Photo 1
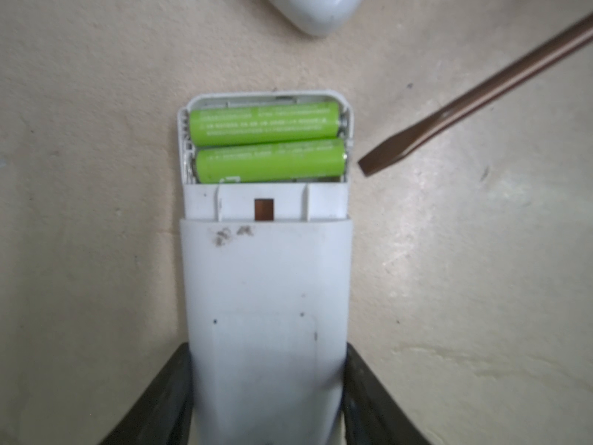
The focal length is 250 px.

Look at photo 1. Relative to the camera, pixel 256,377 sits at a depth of 8.0 cm.
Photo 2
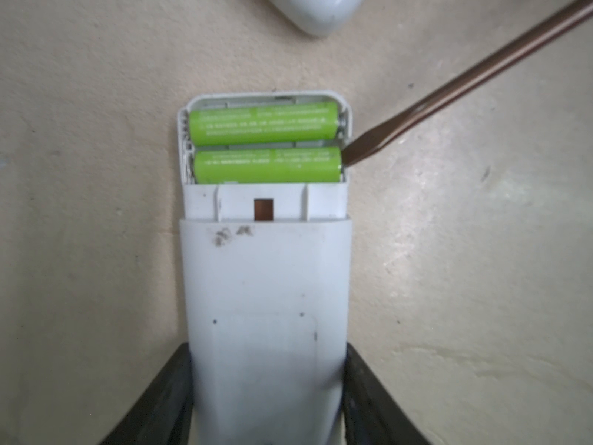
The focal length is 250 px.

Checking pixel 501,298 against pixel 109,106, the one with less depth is pixel 109,106.
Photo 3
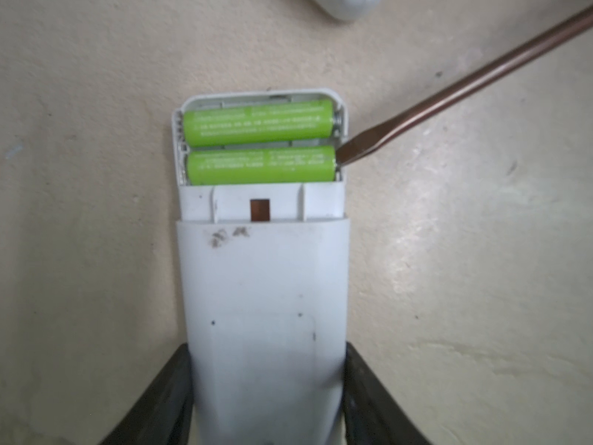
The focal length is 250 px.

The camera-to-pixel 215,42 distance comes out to 7.5 cm.
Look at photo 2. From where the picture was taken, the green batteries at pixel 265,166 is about 7.1 cm away.
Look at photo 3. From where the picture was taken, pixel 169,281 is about 9.0 cm away.
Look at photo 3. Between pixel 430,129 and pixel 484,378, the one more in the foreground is pixel 430,129.
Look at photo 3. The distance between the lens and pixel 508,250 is 9.6 cm.
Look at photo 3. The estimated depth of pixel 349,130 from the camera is 8.4 cm.
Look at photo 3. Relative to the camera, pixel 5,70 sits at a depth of 7.1 cm.
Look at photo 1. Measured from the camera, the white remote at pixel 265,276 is 7.3 cm away.
